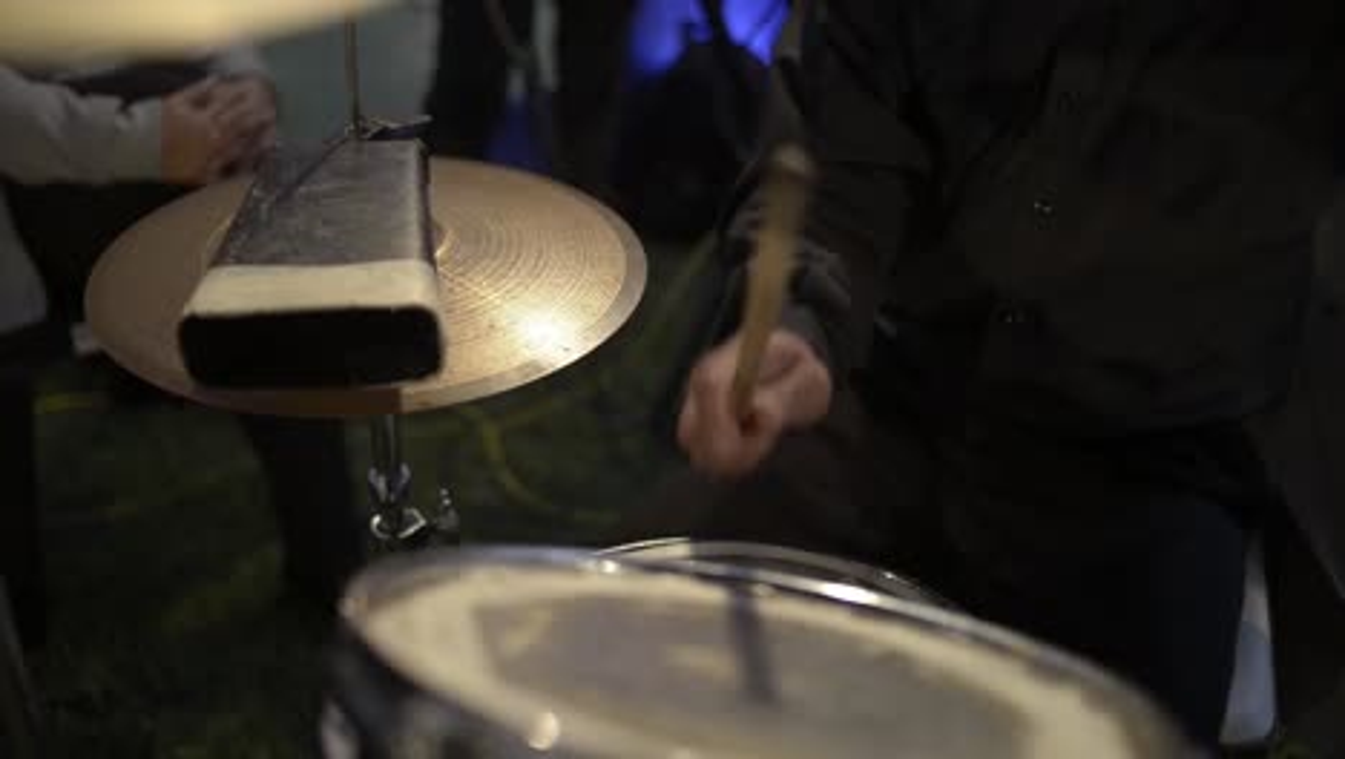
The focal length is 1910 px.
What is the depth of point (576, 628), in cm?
95.7
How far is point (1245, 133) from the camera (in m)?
1.255
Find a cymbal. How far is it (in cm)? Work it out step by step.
Location: (487, 291)
Edge pixels: (90, 309), (642, 274)
Span in pixels = sqrt((642 - 90)^2 + (309 - 274)^2) = 553 px
Actual span ≈ 35.5 cm
Distance from the camera = focal length * actual span / span in pixels = 1910 * 35.5 / 553 = 122.6 cm
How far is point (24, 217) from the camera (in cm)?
147.4
